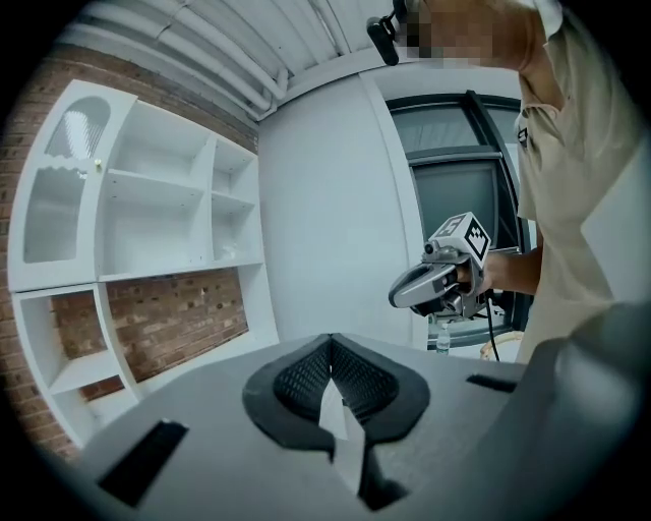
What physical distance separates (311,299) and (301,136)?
4.210ft

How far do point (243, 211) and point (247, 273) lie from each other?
0.368 meters

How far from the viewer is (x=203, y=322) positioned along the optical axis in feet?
2.282

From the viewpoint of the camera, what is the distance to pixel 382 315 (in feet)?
2.936

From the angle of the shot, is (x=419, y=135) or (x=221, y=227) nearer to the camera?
(x=221, y=227)

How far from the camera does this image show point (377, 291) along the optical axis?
0.906 m

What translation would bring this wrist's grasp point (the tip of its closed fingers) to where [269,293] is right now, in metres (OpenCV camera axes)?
(-0.337, 0.139, 0.700)

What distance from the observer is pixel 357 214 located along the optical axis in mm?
930

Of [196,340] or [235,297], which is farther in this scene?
[235,297]

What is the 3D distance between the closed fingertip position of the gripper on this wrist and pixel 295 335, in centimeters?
117.7

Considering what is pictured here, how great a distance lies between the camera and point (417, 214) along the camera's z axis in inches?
32.11

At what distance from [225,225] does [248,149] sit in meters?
0.840

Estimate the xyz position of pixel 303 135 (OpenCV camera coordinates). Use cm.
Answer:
(-20.0, -99.7, 103.8)

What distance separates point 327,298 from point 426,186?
3.923ft

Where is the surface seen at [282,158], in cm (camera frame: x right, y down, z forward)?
(-38.1, -83.6, 111.0)

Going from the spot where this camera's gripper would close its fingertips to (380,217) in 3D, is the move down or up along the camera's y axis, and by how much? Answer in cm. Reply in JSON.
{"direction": "up", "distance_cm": 30.7}

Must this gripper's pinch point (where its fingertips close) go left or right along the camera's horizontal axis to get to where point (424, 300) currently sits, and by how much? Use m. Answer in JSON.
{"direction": "right", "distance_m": 0.122}

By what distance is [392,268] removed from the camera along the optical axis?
87.6cm

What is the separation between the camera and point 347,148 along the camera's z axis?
36.52 inches

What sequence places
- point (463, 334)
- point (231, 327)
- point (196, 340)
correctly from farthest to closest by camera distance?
point (463, 334), point (231, 327), point (196, 340)

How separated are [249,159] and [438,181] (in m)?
1.418

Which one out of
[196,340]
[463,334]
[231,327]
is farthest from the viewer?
[463,334]

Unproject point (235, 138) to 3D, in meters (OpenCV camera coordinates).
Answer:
(-0.773, -1.003, 0.968)

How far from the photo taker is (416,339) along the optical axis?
0.790 meters

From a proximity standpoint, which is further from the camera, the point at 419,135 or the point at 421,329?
the point at 419,135

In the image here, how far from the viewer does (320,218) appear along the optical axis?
1.009 m

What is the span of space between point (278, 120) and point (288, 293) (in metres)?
1.595
